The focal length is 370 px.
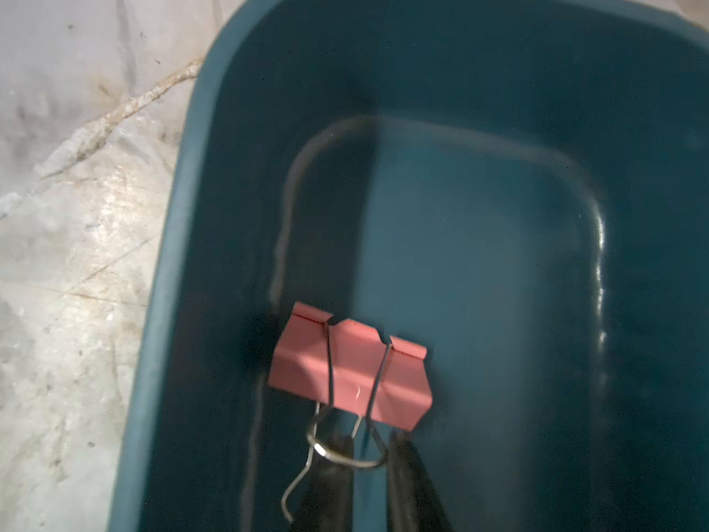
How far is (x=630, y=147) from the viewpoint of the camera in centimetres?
13.1

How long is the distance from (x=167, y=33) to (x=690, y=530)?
0.836 feet

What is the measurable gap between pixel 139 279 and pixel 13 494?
7.2 centimetres

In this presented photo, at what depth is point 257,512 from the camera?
5.19 inches

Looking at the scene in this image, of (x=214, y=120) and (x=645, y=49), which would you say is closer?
(x=214, y=120)

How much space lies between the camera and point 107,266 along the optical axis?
0.452 feet

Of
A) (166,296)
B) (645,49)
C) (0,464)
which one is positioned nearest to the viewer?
(166,296)

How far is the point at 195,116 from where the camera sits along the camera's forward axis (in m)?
0.079

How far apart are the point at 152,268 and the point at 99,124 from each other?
56mm

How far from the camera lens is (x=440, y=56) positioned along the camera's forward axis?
0.116 m

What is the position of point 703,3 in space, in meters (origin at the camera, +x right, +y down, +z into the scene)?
(0.185, -0.130, 0.178)

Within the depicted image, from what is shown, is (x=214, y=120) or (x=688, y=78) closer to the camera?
(x=214, y=120)

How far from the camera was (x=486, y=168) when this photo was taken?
0.151 metres

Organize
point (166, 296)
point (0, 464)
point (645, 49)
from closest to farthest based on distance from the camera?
point (166, 296), point (645, 49), point (0, 464)

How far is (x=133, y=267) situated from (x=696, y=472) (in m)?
0.205

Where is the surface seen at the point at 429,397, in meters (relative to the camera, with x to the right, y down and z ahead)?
(0.026, 0.042, 0.129)

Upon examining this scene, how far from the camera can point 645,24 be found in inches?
3.69

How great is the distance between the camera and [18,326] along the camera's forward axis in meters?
0.134

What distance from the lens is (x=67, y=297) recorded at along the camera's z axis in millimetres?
136

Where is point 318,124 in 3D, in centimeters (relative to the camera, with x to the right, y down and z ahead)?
(-1.4, -5.1, 13.9)

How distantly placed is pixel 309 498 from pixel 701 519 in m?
0.135

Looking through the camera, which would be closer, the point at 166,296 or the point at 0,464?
the point at 166,296

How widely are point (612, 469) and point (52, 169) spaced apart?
0.238 meters
